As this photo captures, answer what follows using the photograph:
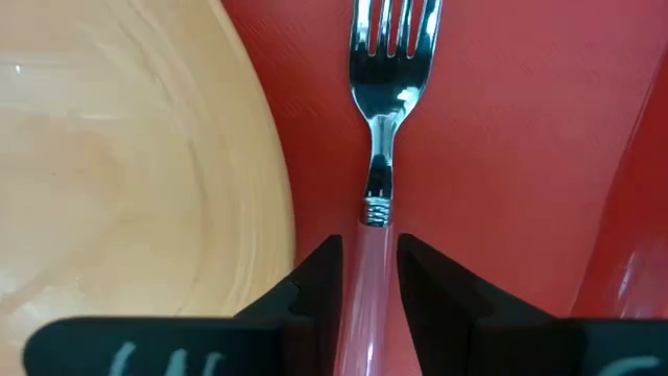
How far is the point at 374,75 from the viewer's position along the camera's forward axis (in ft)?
0.324

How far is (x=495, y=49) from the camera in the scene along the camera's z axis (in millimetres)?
95

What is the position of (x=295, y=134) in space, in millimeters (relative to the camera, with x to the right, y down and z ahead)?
(-13, -18, 110)

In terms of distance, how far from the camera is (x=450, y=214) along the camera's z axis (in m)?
0.110

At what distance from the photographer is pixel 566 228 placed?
0.349 feet

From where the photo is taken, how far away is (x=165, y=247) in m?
0.130

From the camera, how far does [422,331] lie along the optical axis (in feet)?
0.268

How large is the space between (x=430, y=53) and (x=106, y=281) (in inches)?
6.07

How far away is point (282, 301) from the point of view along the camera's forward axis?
0.062 metres

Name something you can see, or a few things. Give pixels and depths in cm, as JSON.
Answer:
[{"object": "silver-tined fork", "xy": [381, 72], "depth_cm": 9.8}]

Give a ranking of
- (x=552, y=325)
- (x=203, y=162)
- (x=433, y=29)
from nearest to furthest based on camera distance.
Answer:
(x=552, y=325) < (x=433, y=29) < (x=203, y=162)

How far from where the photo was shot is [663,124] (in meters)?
0.091

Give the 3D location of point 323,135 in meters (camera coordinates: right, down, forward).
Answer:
(-0.004, -0.018, 0.109)

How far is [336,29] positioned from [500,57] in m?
0.048

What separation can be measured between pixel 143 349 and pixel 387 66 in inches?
3.50

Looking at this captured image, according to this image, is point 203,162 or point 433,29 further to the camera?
point 203,162

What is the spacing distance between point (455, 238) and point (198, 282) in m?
0.097

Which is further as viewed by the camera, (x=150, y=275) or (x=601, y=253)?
(x=150, y=275)
